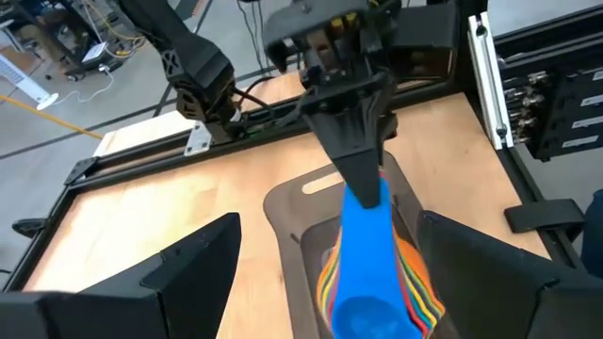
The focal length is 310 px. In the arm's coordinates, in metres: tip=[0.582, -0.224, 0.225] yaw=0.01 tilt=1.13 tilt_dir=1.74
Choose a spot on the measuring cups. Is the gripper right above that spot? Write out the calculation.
Measuring cups: pixel (378, 273)
Going straight down, the gripper lands: below the image
Error right in the image ≈ 0.004 m
Error up in the image ≈ 0.027 m
Image right, in the arm's axes = (cos(yaw), sin(yaw)) = (cos(0.01), sin(0.01)) = (1.000, 0.010)
Image up, in the arm's axes = (-sin(yaw), cos(yaw)) = (-0.010, 1.000)
Move = error right * image right + error up * image up = 0.004 * (1.000, 0.010) + 0.027 * (-0.010, 1.000) = (0.004, 0.027) m
Target = tip + move = (0.582, -0.224) + (0.004, 0.027) = (0.586, -0.197) m
Distance to move = sqrt(0.004^2 + 0.027^2) = 0.027 m
Lined up (within 0.02 m)? 0.027 >= 0.02, so no
